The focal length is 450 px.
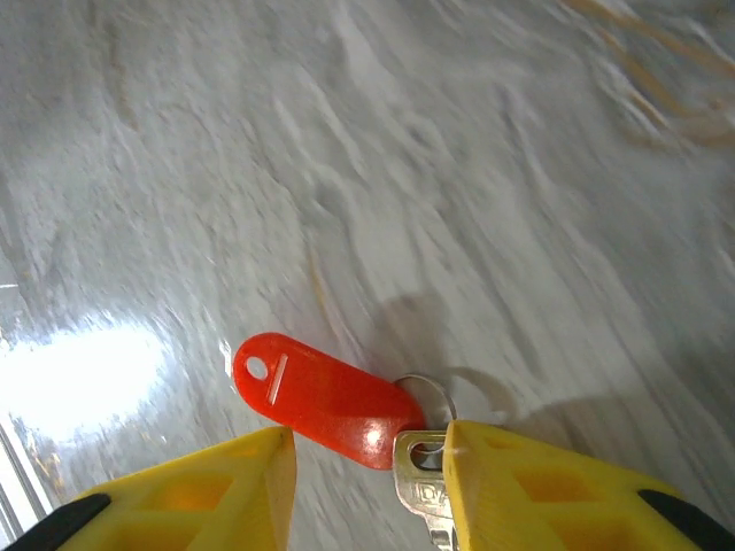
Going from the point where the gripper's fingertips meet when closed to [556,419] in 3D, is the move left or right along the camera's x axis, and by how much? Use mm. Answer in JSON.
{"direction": "right", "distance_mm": 35}

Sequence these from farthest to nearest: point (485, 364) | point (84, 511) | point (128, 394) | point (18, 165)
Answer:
1. point (18, 165)
2. point (128, 394)
3. point (485, 364)
4. point (84, 511)

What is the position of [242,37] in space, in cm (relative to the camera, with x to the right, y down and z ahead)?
(-3.2, -6.1, 11.4)

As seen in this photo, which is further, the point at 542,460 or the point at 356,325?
the point at 356,325

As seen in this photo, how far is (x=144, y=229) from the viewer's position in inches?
5.62

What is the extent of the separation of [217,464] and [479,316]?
5.6cm

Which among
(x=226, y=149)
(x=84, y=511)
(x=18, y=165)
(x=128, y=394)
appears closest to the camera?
(x=84, y=511)

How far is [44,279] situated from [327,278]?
140 millimetres

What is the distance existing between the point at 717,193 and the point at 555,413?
4.6 cm

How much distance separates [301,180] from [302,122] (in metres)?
0.014

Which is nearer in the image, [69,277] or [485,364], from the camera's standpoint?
[485,364]

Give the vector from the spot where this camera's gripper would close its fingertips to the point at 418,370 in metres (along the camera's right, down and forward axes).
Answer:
(0.010, -0.015, 0.006)

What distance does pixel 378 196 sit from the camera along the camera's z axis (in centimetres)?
10.0

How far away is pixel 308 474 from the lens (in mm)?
118

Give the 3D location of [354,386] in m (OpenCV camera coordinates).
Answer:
(-0.003, 0.025, 0.101)

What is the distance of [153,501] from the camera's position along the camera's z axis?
0.216 ft

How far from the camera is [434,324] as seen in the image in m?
0.096

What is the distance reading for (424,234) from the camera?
9.5 cm

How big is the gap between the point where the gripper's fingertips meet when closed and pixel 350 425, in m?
0.009

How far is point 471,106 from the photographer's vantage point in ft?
0.286

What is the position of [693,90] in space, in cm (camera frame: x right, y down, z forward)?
(5.1, -2.9, 7.0)

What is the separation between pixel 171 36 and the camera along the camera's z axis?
127 millimetres

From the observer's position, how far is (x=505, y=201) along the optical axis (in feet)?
0.282

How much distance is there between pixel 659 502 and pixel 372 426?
2.16 inches

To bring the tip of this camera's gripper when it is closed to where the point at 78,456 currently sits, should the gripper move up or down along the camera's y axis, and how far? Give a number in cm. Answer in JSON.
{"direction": "down", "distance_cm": 3.8}

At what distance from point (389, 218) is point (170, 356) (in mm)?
89
